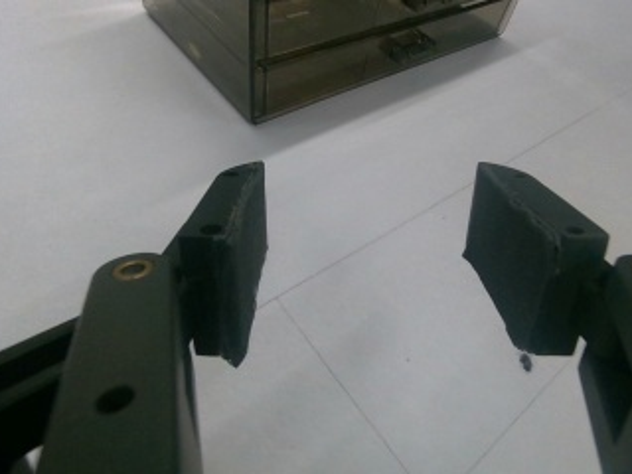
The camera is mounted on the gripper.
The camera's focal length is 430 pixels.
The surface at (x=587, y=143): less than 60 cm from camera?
yep
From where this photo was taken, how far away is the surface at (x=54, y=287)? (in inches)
6.5 in
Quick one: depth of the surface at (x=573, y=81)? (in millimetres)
307 mm
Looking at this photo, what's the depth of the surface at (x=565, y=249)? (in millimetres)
77 mm
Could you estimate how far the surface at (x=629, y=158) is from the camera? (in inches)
10.2 in
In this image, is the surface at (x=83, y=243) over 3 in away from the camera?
yep
